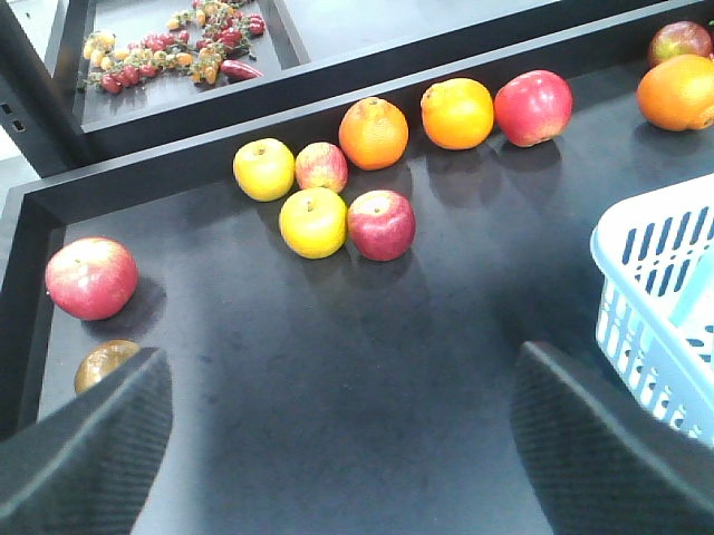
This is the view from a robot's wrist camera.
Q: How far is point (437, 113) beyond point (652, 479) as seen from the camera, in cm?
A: 63.5cm
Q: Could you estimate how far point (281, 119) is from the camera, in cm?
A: 75.8cm
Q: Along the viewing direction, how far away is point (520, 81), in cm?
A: 69.5cm
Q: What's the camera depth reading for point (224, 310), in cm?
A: 63.3cm
